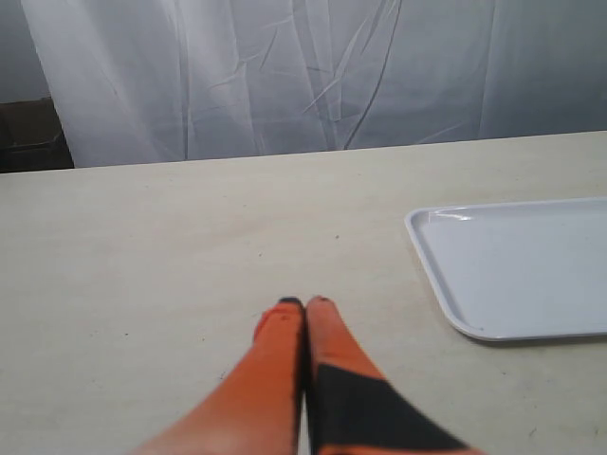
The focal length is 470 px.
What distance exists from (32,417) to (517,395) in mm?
337

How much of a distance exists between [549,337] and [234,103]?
23.11 inches

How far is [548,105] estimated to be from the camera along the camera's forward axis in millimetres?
793

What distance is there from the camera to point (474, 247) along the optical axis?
466mm

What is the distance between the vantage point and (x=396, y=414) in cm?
7.1

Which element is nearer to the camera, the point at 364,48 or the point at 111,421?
the point at 111,421

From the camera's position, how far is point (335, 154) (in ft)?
2.280

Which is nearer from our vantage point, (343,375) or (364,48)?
(343,375)

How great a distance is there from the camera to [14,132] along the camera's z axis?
2.773 feet

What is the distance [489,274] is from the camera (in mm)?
431

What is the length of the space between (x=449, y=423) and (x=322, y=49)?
1.938 feet

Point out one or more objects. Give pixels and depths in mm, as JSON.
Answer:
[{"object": "tray", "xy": [512, 274], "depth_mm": 429}]

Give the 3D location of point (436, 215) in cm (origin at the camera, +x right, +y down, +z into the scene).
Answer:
(15.0, 1.0, 51.9)

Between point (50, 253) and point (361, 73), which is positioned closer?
point (50, 253)

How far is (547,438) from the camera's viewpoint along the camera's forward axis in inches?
11.60

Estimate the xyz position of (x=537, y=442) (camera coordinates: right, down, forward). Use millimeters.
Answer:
(146, 147, 293)

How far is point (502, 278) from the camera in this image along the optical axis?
425mm

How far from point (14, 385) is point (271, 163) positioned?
422 mm
